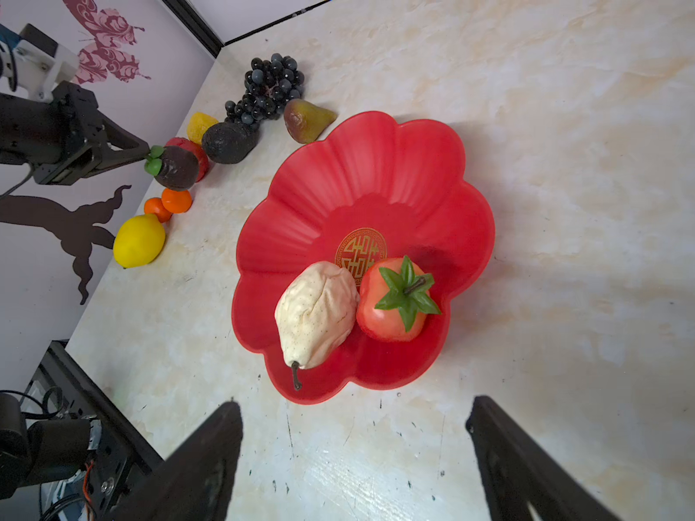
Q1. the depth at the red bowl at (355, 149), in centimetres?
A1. Depth: 31.1 cm.

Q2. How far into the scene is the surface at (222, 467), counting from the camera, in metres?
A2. Its depth is about 0.086 m.

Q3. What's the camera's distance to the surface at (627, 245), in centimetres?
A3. Around 19.5 cm.

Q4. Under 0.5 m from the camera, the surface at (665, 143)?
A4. Yes

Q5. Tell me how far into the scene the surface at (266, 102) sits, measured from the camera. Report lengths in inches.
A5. Its depth is about 17.2 in.

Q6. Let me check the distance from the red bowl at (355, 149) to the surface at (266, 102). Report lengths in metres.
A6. My estimate is 0.211 m.

